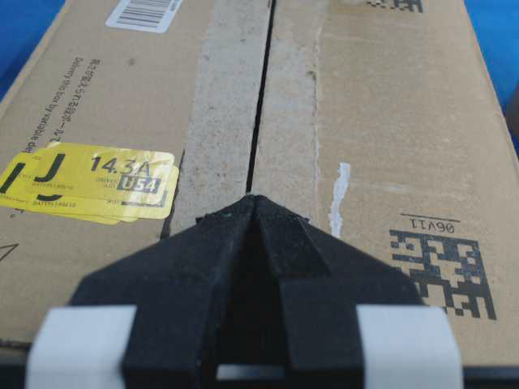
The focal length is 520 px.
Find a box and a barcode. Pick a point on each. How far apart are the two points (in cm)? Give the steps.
Box: pixel (384, 145), depth ≈ 19.9 cm
Barcode: pixel (143, 15), depth ≈ 25.0 cm
Difference in the image plane ≈ 12.4 cm
Depth difference = 25.0 - 19.9 = 5.1 cm
Total distance = sqrt(difference in the image plane^2 + depth difference^2) = sqrt(12.4^2 + 5.1^2) = 13.4 cm
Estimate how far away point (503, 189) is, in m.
0.187
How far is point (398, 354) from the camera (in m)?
0.066
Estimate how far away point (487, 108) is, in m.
0.219
